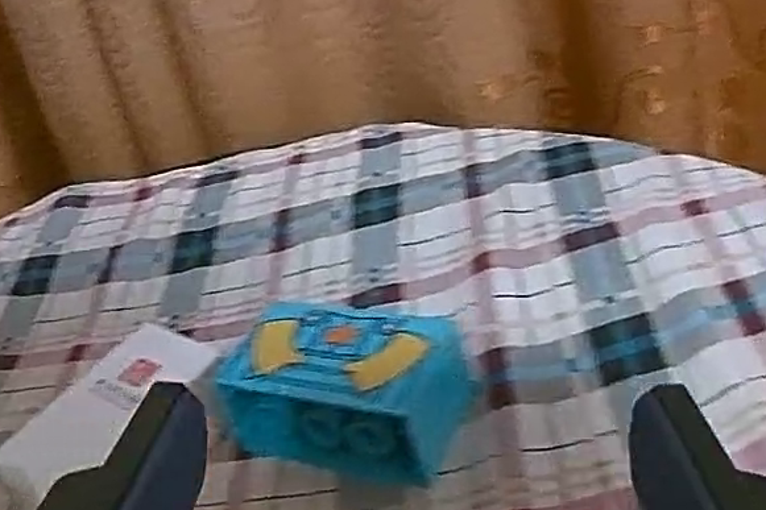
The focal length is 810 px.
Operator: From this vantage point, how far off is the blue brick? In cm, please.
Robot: 21.2
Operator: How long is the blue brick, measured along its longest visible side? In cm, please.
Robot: 7.6
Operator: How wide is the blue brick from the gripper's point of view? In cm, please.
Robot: 5.0
